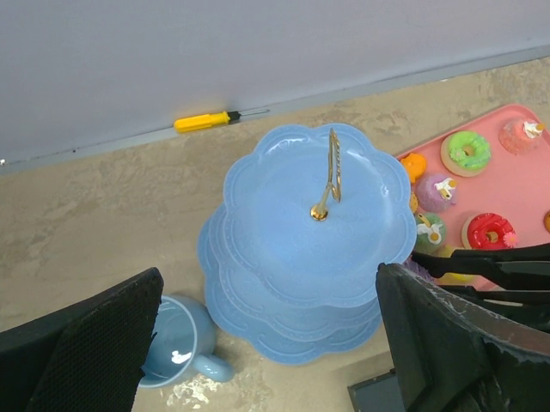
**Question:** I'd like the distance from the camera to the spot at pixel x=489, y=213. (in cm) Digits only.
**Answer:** 48.4

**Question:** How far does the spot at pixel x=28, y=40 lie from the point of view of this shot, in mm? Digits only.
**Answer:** 400

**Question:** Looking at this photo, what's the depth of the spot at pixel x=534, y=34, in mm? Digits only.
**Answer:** 598

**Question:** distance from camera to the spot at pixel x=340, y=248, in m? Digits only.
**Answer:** 0.293

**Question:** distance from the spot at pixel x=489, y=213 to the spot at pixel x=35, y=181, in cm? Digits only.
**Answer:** 63.4

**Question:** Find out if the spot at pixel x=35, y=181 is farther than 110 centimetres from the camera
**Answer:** no

